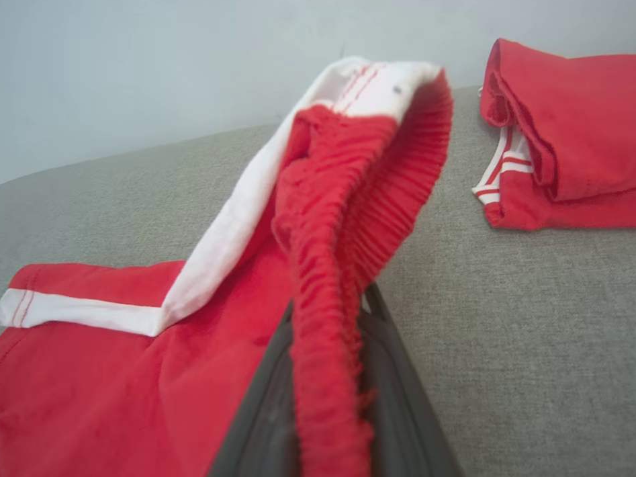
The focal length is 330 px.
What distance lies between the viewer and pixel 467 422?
10.9 centimetres

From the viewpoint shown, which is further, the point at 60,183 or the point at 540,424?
the point at 60,183

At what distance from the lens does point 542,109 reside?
14.7 centimetres

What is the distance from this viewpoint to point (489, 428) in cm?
10.6

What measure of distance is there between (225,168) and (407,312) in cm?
13.2

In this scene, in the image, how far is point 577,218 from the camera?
0.436 ft

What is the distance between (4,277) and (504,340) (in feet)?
0.81

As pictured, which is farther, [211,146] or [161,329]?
[211,146]

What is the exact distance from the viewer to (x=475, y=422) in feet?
0.35

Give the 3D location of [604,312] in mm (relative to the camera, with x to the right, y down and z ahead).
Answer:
(110, 29, 117)

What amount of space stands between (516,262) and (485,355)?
1.73 inches

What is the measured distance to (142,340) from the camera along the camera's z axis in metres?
0.15

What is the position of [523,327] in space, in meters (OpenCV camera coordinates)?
(0.079, 0.034, 0.121)

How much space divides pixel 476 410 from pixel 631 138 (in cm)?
12.5

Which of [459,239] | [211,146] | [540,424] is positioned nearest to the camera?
[540,424]

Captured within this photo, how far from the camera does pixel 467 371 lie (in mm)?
117

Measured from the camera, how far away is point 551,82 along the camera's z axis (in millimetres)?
162
